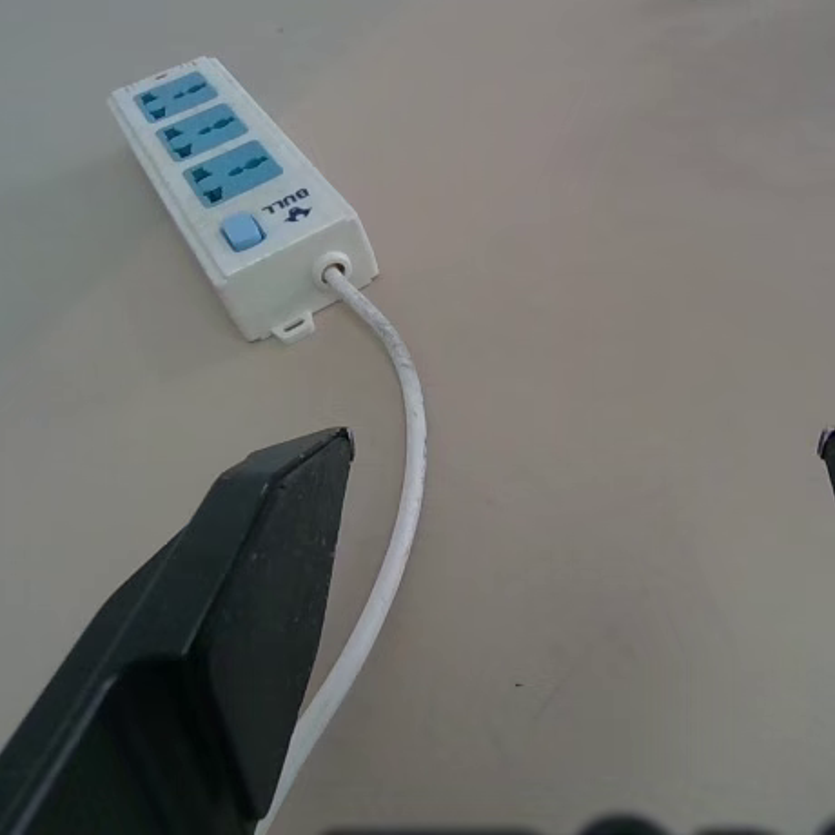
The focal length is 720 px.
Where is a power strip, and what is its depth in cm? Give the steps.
Location: (258, 216)
Edges: (180, 232), (303, 158)
Size in pixels = √((303 − 180)² + (232 − 158)²) = 144 px
Real size ≈ 5.2 cm
Distance = focal length × real size / size in pixels = 720 × 5.2 / 144 = 26.0 cm
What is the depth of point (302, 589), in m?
0.08
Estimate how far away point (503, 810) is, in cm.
15.6
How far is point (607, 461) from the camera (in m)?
0.21
